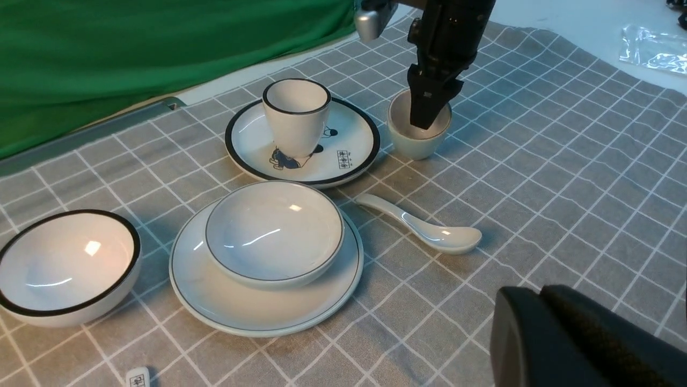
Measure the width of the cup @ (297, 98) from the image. 6.8 centimeters
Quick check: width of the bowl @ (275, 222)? 12.3 centimeters
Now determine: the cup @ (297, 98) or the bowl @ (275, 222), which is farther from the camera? the cup
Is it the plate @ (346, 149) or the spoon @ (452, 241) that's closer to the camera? the spoon
